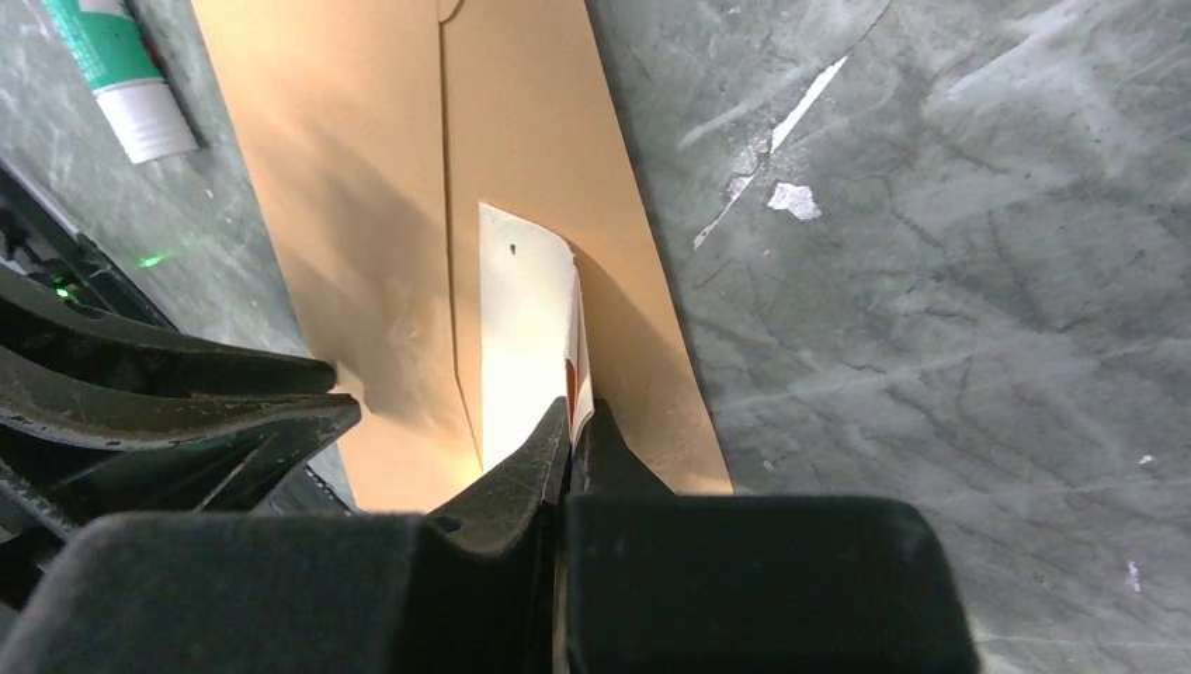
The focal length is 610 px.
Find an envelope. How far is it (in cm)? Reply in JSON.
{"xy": [419, 108], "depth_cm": 14.0}
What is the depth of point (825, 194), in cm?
10.1
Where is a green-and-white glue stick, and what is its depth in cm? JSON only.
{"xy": [106, 63], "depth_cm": 18.0}
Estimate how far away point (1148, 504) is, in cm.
9.7
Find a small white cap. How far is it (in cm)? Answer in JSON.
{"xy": [138, 106], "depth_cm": 18.7}
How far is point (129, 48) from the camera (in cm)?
18.4
